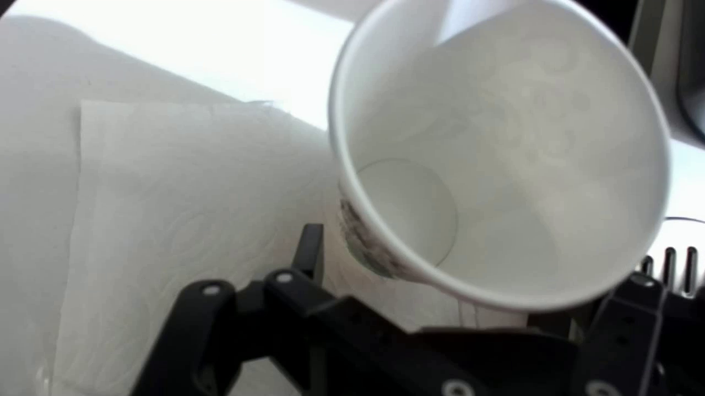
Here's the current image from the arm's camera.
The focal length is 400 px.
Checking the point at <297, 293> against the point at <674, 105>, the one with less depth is the point at <297, 293>.
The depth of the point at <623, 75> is 117 millimeters.
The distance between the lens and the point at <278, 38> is 225 millimeters.
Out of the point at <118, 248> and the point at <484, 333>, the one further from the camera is the point at <118, 248>.
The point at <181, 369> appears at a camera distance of 82 millimeters.
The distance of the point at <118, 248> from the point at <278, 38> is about 136 millimeters.
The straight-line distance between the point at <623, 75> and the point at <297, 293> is 112 millimeters.
